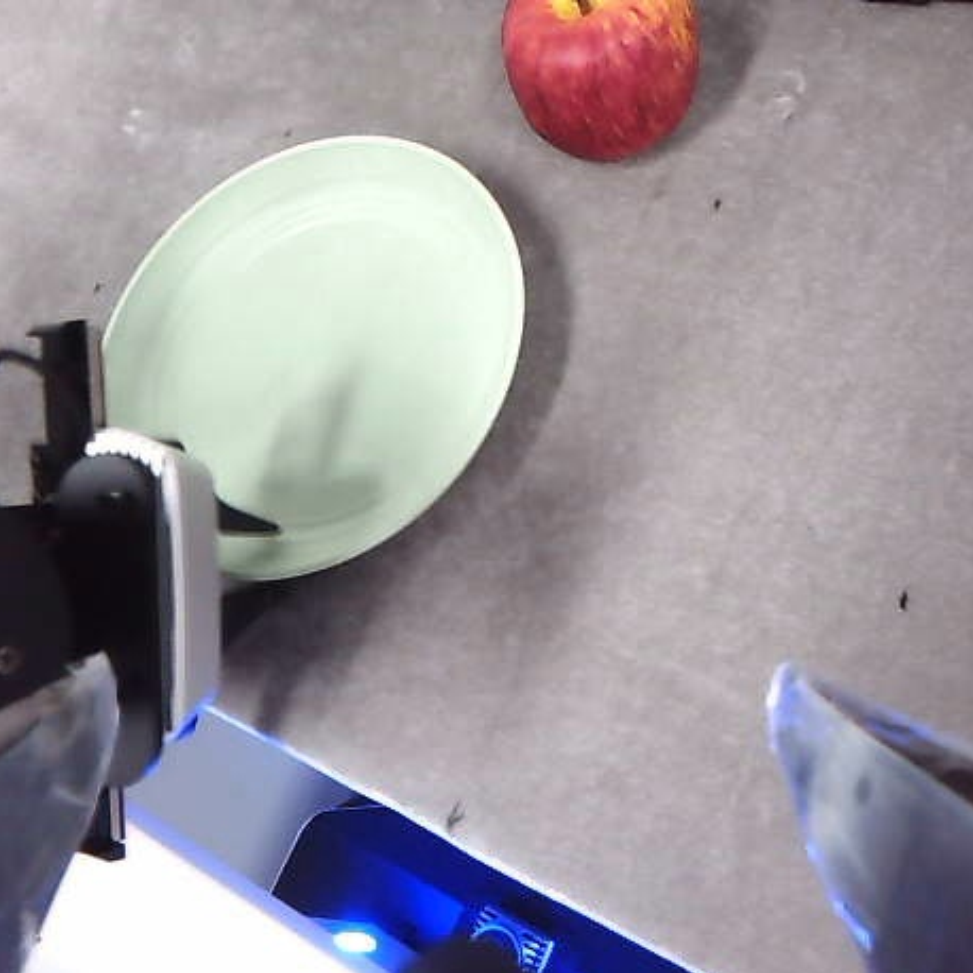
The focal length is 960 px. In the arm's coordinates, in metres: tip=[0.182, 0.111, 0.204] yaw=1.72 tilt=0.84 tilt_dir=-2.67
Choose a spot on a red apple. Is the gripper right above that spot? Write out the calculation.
Red apple: at (600, 69)
Where the gripper would land: (653, 827)
Error right in the image: about 0.011 m, after correcting for the viewing angle (in raw pixels, the point is left of the landing spot)
Error up in the image: about 0.249 m
Image right, in the arm's axes = (cos(yaw), sin(yaw)) = (cos(1.72), sin(1.72)) = (-0.149, 0.989)
Image up, in the arm's axes = (-sin(yaw), cos(yaw)) = (-0.989, -0.149)
Move = error right * image right + error up * image up = 0.011 * (-0.149, 0.989) + 0.249 * (-0.989, -0.149) = (-0.248, -0.026) m
Target = tip + move = (0.182, 0.111) + (-0.248, -0.026) = (-0.066, 0.085) m
Length of the move = sqrt((-0.248)^2 + (-0.026)^2) = 0.249 m
Lined up (within 0.02 m)? 0.249 >= 0.02, so no
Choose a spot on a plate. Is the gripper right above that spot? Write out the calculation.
Plate: at (328, 319)
Where the gripper would land: (653, 827)
Error right in the image: about -0.123 m
Error up in the image: about 0.216 m
Image right, in the arm's axes = (cos(yaw), sin(yaw)) = (cos(1.72), sin(1.72)) = (-0.149, 0.989)
Image up, in the arm's axes = (-sin(yaw), cos(yaw)) = (-0.989, -0.149)
Move = error right * image right + error up * image up = -0.123 * (-0.149, 0.989) + 0.216 * (-0.989, -0.149) = (-0.195, -0.154) m
Target = tip + move = (0.182, 0.111) + (-0.195, -0.154) = (-0.013, -0.043) m
Length of the move = sqrt((-0.195)^2 + (-0.154)^2) = 0.248 m
Lined up (within 0.02 m)? 0.248 >= 0.02, so no
